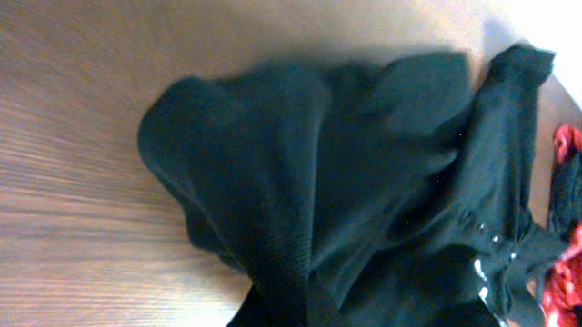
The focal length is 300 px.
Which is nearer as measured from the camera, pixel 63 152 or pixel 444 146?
pixel 63 152

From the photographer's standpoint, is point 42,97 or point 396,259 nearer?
point 42,97

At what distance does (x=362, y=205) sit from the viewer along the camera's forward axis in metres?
0.23

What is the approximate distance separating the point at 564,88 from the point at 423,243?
0.62 m

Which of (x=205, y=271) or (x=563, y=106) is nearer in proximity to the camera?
(x=205, y=271)

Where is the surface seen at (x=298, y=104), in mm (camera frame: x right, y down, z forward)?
(4, -39, 195)

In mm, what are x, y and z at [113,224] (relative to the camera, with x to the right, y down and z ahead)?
(-89, 30, 146)

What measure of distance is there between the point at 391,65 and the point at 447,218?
0.518 feet

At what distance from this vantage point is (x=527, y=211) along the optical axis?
37.8 centimetres

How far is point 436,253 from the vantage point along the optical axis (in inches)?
11.22

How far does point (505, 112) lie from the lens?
364mm

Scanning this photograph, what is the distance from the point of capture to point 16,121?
0.13m

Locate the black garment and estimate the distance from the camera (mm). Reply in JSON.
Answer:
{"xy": [365, 182], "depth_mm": 232}

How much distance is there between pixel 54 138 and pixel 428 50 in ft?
1.10

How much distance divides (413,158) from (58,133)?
0.838ft

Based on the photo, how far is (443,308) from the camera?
0.896 feet

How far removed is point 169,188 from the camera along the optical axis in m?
0.16

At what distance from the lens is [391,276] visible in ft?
0.85
